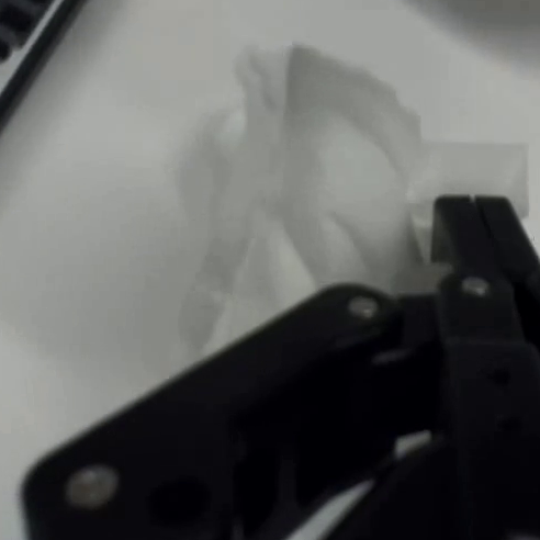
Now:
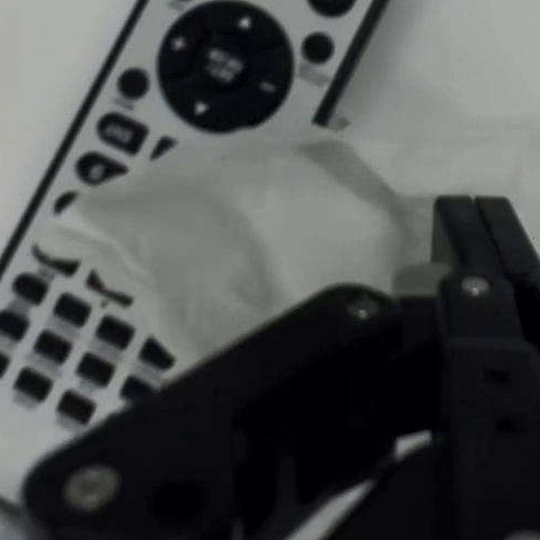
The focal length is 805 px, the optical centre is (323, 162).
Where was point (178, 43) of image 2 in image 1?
out of view
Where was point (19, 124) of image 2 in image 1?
out of view
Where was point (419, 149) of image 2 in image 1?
[25, 287]
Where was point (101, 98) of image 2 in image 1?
out of view
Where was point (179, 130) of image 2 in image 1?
out of view
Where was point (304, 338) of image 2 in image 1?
on the gripper
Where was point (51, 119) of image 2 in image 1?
out of view
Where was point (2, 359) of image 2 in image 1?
out of view
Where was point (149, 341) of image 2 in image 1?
out of view
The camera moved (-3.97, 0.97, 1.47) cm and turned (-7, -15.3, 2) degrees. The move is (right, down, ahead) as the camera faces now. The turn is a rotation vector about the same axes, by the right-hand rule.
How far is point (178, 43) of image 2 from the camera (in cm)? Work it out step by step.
Same point in image 1: out of view, so can't triangulate
Depth ≈ 17.7 cm
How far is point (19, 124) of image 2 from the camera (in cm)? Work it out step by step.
Same point in image 1: out of view, so can't triangulate
Depth ≈ 19.9 cm
